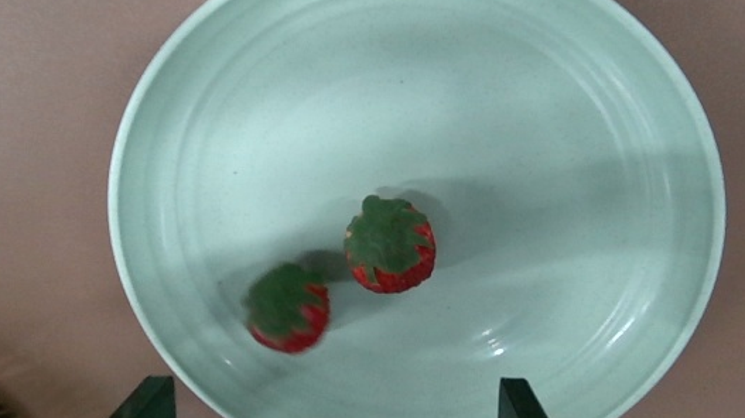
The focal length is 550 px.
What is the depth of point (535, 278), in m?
0.202
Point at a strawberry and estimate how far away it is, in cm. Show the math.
Location: (389, 243)
Endpoints: (390, 199), (390, 293)
Apparent size = 293 - 199 = 94 px
True size ~ 3.0 cm
Distance from the camera = focal length * true size / apparent size = 550 * 3.0 / 94 = 17.6 cm
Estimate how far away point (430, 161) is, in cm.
19.0
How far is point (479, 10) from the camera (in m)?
0.165
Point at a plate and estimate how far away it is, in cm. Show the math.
Location: (448, 74)
Endpoints: (109, 207), (723, 207)
Apparent size = 723 - 109 = 614 px
True size ~ 19.1 cm
Distance from the camera = focal length * true size / apparent size = 550 * 19.1 / 614 = 17.1 cm
